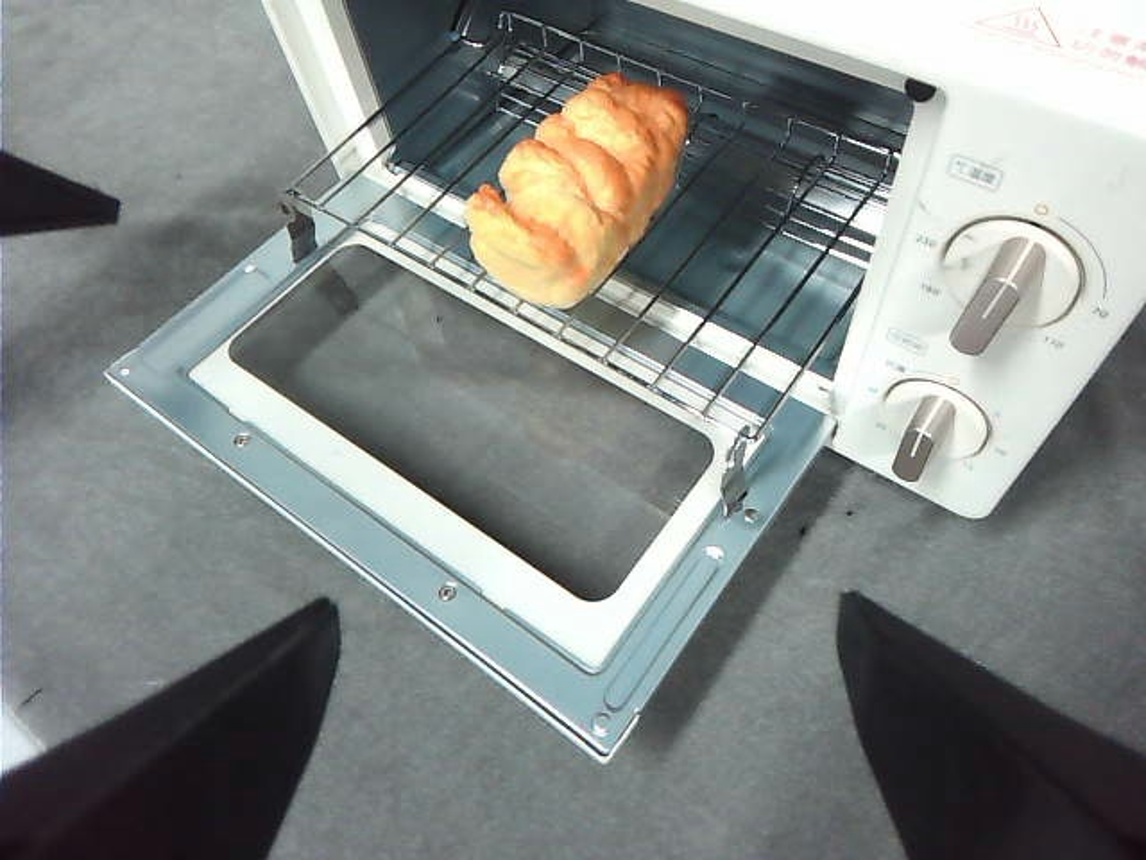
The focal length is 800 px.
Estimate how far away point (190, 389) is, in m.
0.38
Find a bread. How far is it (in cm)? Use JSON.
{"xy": [586, 183], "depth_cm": 31.5}
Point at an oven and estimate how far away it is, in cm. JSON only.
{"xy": [885, 269], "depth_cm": 25.6}
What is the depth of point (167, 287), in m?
0.47
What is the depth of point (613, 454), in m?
0.39
